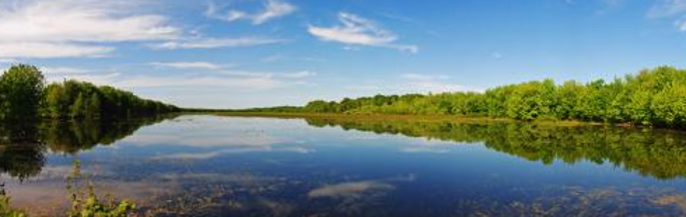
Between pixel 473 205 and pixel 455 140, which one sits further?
pixel 455 140

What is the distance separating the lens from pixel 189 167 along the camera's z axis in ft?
127

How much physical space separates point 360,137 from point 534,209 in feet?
169

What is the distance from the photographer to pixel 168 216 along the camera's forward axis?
2183 cm

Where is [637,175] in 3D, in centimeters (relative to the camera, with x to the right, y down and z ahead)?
(2155, 491, 3619)

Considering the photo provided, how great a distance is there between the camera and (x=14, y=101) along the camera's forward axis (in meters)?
76.5

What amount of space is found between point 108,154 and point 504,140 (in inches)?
1942

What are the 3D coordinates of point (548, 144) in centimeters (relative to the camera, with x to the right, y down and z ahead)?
(2541, 451, 6159)

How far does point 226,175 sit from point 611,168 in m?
30.1

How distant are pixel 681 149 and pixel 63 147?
67346 millimetres

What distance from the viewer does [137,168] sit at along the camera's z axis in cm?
3763

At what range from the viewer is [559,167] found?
40832 millimetres

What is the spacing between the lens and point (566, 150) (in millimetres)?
54181

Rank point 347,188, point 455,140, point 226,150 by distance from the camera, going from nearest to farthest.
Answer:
point 347,188 → point 226,150 → point 455,140

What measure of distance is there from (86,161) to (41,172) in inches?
284

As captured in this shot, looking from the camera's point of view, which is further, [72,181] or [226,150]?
[226,150]

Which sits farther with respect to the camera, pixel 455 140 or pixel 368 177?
pixel 455 140

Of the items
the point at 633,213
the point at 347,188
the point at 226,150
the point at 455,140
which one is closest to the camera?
the point at 633,213

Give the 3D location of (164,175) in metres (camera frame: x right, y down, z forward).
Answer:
(-11.89, 4.48, 33.91)

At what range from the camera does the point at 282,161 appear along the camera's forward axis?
43636 millimetres

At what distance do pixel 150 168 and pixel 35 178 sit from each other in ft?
24.3

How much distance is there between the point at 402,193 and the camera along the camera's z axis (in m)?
28.4

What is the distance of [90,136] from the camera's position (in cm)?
7333
